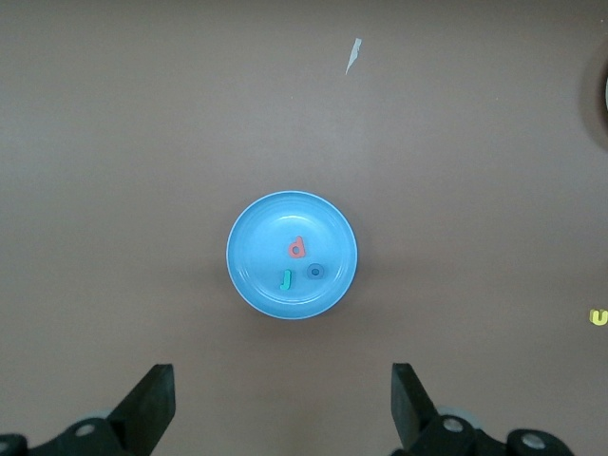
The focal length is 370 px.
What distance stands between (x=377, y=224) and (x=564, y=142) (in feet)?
1.019

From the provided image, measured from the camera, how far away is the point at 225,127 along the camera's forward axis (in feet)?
1.852

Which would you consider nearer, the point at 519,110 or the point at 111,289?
the point at 519,110

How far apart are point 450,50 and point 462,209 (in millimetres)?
239

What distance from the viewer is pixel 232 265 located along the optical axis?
0.563m

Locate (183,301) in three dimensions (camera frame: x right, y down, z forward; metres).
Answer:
(-0.199, 0.112, 0.595)

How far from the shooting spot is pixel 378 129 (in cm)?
56.1

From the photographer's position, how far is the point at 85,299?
1.960 ft

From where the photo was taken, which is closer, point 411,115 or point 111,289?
point 411,115

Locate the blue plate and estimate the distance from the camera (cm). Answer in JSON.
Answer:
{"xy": [260, 233], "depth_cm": 57.5}

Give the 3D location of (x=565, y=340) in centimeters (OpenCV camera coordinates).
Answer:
(41.9, 17.5, 59.1)

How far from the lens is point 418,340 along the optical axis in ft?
1.950

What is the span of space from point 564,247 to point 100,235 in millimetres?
737

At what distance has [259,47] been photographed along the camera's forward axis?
1.808ft

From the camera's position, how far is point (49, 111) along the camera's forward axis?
0.566 m

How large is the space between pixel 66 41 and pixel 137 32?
4.28 inches

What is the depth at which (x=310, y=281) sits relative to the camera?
0.580 metres
